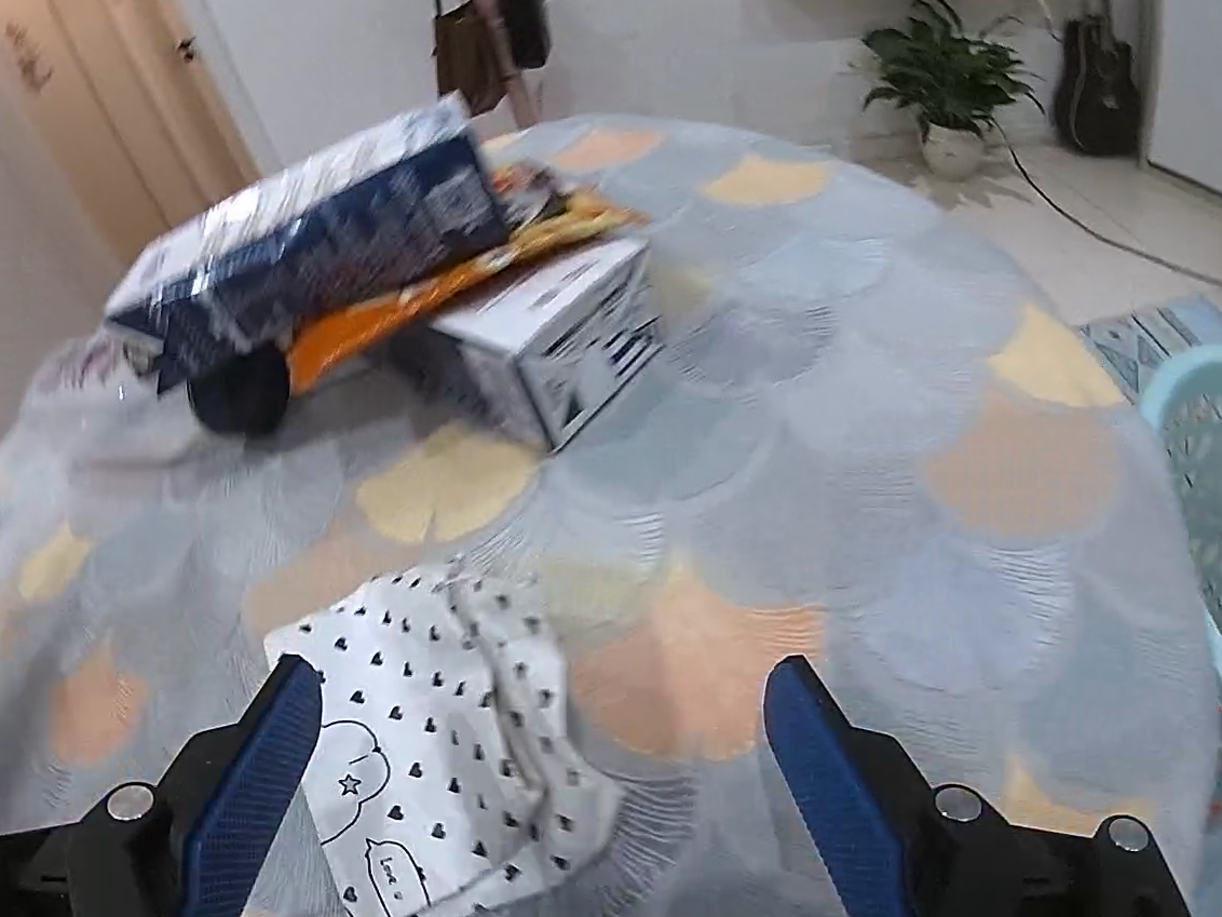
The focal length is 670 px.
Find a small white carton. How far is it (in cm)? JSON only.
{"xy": [552, 340], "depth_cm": 16.6}
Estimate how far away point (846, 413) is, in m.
0.169
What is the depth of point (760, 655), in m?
0.137
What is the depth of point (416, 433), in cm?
21.0
